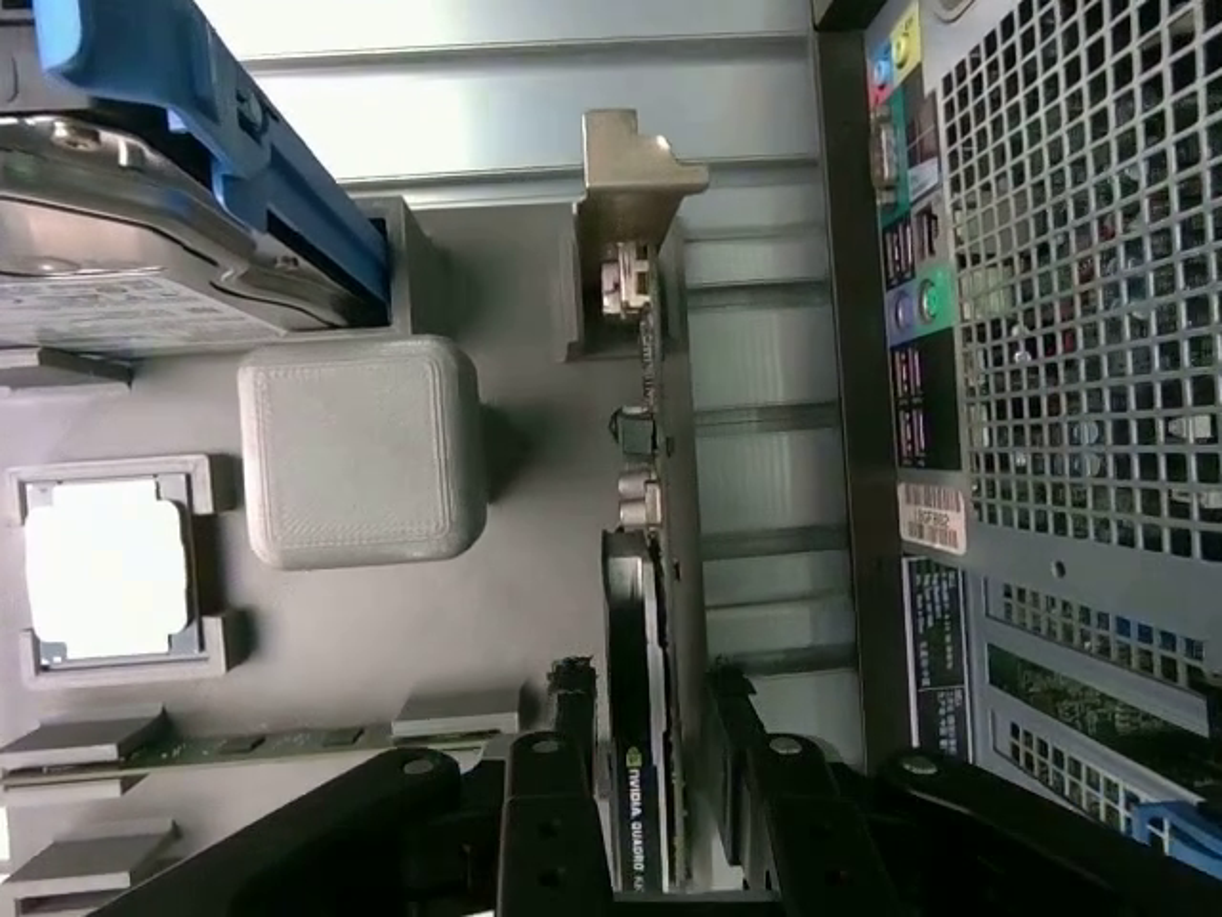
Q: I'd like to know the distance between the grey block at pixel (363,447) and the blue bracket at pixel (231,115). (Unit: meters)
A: 0.048
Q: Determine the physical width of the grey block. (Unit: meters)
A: 0.029
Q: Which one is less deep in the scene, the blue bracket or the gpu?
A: blue bracket
